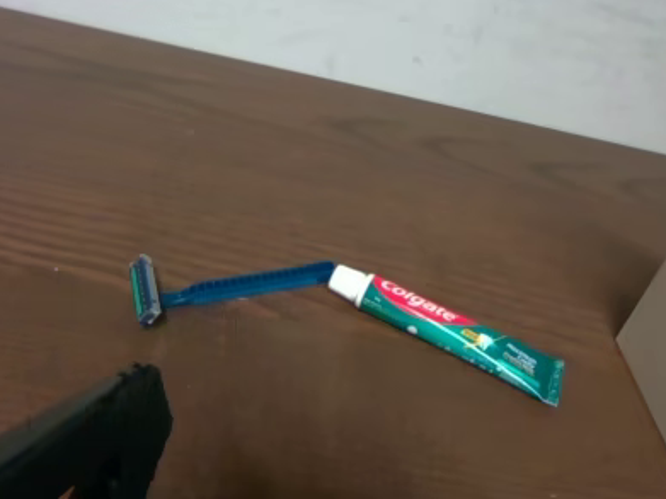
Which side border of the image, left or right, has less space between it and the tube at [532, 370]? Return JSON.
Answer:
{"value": "right"}
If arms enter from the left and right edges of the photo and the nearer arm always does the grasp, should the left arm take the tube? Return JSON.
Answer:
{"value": "no"}
